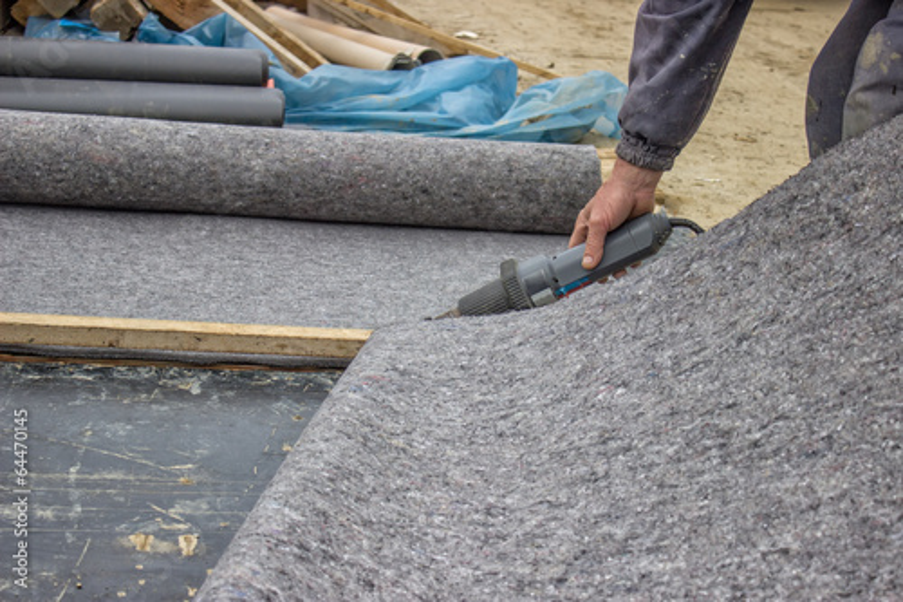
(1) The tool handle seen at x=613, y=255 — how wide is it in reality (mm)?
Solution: 52 mm
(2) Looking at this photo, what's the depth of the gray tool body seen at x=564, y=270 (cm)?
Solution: 198.9 cm
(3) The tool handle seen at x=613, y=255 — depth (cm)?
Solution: 196.8 cm
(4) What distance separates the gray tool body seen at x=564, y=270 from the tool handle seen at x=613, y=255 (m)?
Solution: 0.076 m
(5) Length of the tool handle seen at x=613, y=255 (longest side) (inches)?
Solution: 7.3 in
